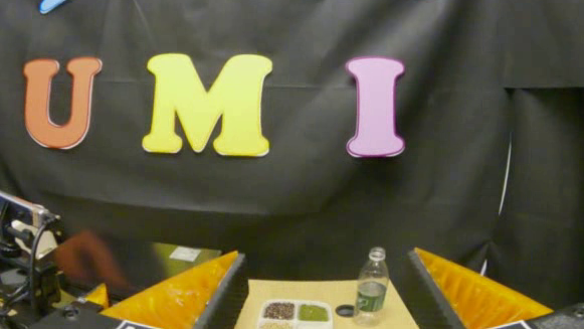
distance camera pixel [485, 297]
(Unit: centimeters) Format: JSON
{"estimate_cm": 9.3}
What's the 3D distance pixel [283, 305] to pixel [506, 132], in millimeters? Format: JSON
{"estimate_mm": 827}
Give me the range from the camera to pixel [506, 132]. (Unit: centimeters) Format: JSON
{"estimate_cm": 81.0}
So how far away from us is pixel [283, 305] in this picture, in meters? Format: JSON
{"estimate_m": 0.690}
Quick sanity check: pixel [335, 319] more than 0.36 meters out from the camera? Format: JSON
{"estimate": true}
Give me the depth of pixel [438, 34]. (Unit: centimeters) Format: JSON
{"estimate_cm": 78.6}
